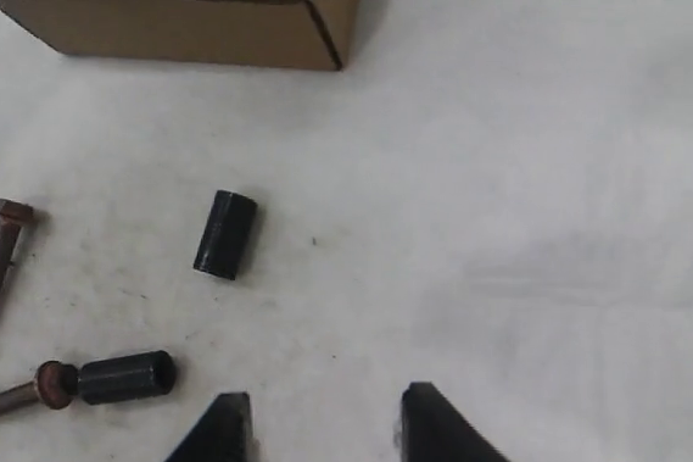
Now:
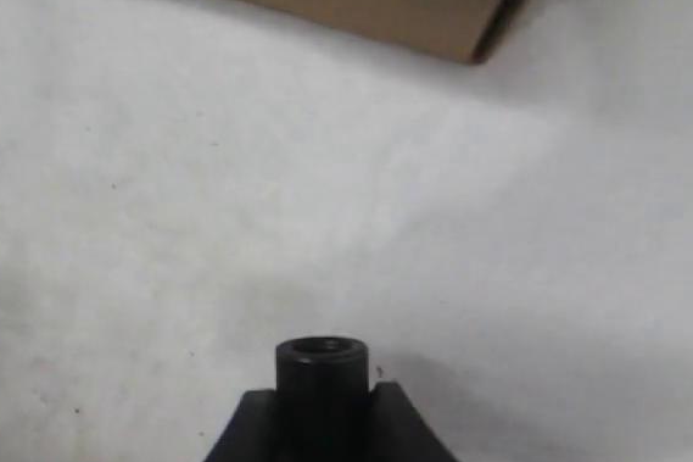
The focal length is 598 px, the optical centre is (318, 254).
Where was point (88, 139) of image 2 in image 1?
[148, 125]
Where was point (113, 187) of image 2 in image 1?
[163, 151]
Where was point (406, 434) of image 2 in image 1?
on the gripper
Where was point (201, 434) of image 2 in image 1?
[221, 300]
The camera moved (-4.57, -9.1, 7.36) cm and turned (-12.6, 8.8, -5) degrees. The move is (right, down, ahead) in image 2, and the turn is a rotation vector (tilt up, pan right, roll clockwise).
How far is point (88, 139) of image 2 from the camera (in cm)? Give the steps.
In image 1: (148, 125)
Lens distortion: small
Corrected for the turn = (148, 125) rotated by (12.6, -8.8, 5) degrees = (44, -56)
Disparity in y = -56 − 139 = -195 px
Pixels from centre = -56 − 254 = -310 px
Depth = (focal length × move down − pixels from centre × move ahead) / disparity = (598 × (-9.1) − (-310) × 7.36) / (-195) = (-5441.8 − (-2281.6)) / (-195) = -3160.2 / (-195) = 16.2 cm
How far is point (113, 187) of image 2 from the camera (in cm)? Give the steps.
In image 1: (163, 151)
Lens distortion: small
Corrected for the turn = (163, 151) rotated by (12.6, -8.8, 5) degrees = (62, -22)
Disparity in y = -22 − 187 = -209 px
Pixels from centre = -22 − 254 = -276 px
Depth = (focal length × move down − pixels from centre × move ahead) / disparity = (598 × (-9.1) − (-276) × 7.36) / (-209) = (-5441.8 − (-2031.36)) / (-209) = -3410.44 / (-209) = 16.3 cm
